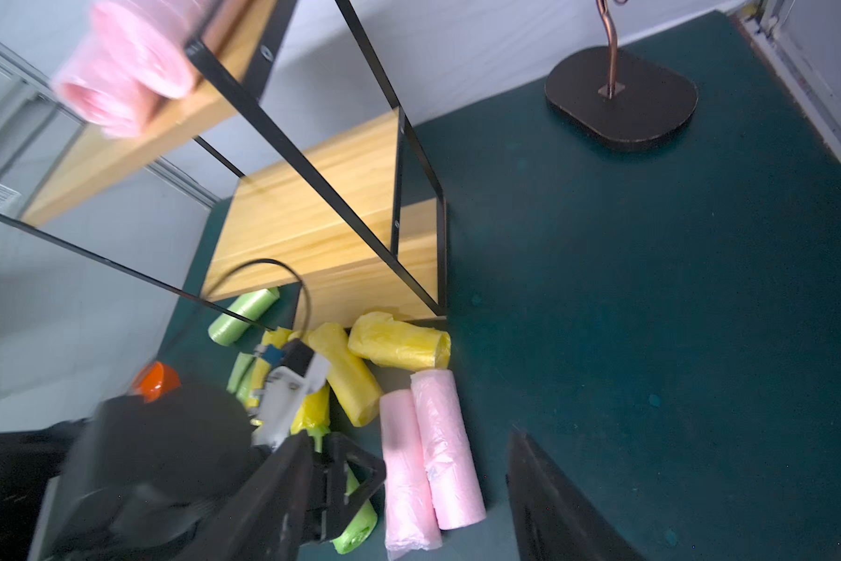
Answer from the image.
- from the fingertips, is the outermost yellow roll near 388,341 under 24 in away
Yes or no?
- Yes
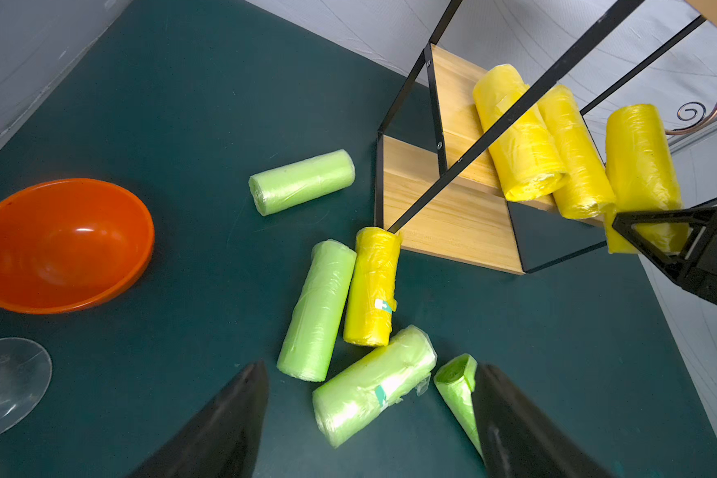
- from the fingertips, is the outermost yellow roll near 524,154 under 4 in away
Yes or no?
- No
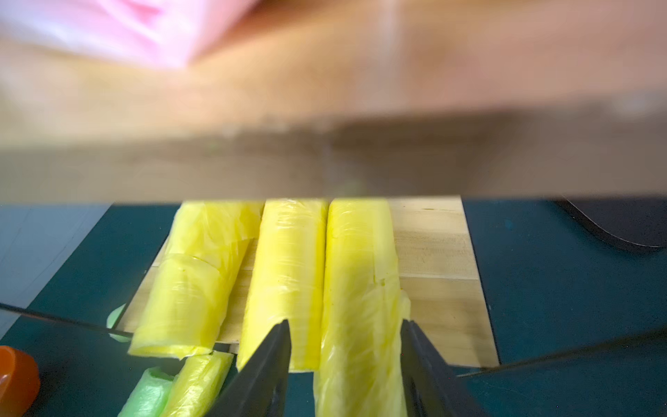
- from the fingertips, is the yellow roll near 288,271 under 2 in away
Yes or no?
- No
